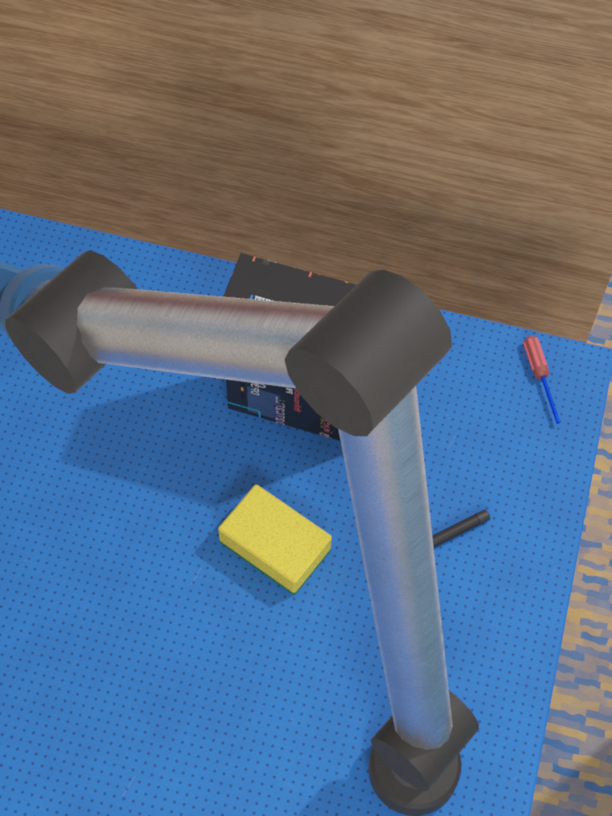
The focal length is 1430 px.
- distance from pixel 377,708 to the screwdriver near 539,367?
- about 0.43 meters
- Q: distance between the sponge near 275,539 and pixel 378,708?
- about 0.20 meters
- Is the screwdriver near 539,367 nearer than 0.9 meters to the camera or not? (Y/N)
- N
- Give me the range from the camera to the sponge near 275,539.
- about 1.46 meters
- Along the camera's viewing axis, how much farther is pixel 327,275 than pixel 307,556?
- about 0.80 meters
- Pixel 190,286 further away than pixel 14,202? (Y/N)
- N
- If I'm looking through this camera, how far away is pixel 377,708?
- about 1.41 meters
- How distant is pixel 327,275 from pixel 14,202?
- about 0.52 meters
